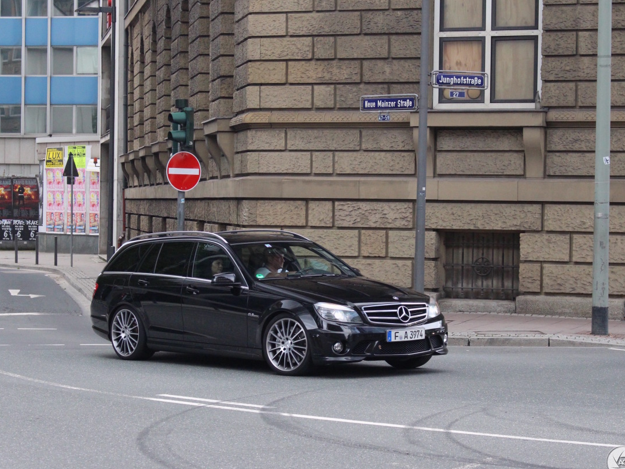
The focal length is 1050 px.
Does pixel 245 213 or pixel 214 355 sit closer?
pixel 214 355

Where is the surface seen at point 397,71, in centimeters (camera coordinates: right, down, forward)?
(137, -262, 1693)

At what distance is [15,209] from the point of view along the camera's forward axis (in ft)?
147

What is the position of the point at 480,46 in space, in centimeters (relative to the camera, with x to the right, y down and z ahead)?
(273, -305, 1708)

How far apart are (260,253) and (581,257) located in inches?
273

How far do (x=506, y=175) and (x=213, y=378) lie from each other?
7.88 m

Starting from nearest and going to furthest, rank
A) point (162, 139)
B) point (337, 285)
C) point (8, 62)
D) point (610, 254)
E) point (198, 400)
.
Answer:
point (198, 400), point (337, 285), point (610, 254), point (162, 139), point (8, 62)

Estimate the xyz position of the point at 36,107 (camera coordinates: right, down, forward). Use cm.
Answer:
(-1372, -628, 5244)

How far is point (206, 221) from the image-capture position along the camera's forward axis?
2082 centimetres

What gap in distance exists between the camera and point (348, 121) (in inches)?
672

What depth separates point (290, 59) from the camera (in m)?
17.4

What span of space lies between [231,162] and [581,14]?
675 centimetres

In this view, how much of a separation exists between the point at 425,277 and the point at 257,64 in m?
4.49

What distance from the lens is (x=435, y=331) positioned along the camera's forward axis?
1022cm

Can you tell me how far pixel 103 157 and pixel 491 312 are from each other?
2466 cm

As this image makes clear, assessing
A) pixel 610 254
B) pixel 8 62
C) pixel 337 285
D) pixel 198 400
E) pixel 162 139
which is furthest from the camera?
pixel 8 62

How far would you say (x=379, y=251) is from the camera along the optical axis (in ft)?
55.9

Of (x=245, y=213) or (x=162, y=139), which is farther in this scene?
(x=162, y=139)

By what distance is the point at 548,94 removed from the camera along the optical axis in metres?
16.3

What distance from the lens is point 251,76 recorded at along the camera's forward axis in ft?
57.5

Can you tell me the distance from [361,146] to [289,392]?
28.3 ft

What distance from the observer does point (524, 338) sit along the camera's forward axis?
13234mm
